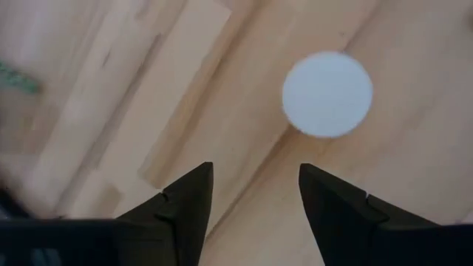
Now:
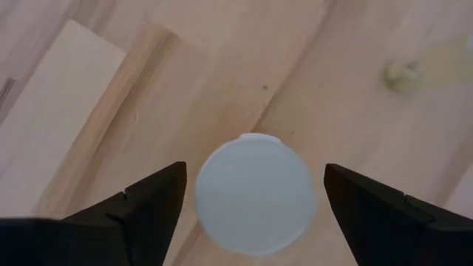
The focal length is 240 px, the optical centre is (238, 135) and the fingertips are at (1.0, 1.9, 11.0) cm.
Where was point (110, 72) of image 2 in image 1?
[220, 26]
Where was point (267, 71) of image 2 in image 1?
[344, 19]
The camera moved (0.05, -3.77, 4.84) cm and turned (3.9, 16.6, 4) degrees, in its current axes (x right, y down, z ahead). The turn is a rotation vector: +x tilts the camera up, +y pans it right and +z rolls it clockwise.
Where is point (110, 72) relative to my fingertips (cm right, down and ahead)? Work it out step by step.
Match in image 1: (220, 26)
Lens distortion: small
Corrected for the turn = (220, 26) rotated by (-3.9, -16.6, -4) degrees = (140, 42)
Disparity in x = 140 − 110 = 30 px
Pixels from centre = 140 − 238 = -98 px
Depth = (focal length × move right − pixels from centre × move ahead) / disparity = (240 × 0.05 − (-98) × 4.84) / 30 = (12 − (-474.32)) / 30 = 486.32 / 30 = 16.2 cm
Right of the camera = (x − centre x) × depth / focal length = (110 − 238) × 16.2 / 240 = -8.6 cm
Down from the camera = (y − centre y) × depth / focal length = (72 − 135) × 16.2 / 240 = -4.3 cm
Offset = (right, down, depth) − fingertips = (-8.6, -4.3, 16.2) − (1.0, 1.9, 11.0) = (-9.6, -6.2, 5.2) cm
Is that point where the fingertips would close? no
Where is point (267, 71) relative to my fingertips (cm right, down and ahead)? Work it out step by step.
Match in image 1: (344, 19)
Lens distortion: small
Corrected for the turn = (344, 19) rotated by (-3.9, -16.6, -4) degrees = (260, 42)
Disparity in y = 42 − 71 = -29 px
Pixels from centre = 42 − 135 = -93 px
Depth = (focal length × move down − pixels from centre × move ahead) / disparity = (240 × (-3.77) − (-93) × 4.84) / (-29) = (-904.8 − (-450.12)) / (-29) = -454.68 / (-29) = 15.7 cm
Right of the camera = (x − centre x) × depth / focal length = (267 − 238) × 15.7 / 240 = 1.9 cm
Down from the camera = (y − centre y) × depth / focal length = (71 − 135) × 15.7 / 240 = -4.2 cm
Offset = (right, down, depth) − fingertips = (1.9, -4.2, 15.7) − (1.0, 1.9, 11.0) = (0.9, -6.1, 4.7) cm
Is that point where the fingertips would close? no
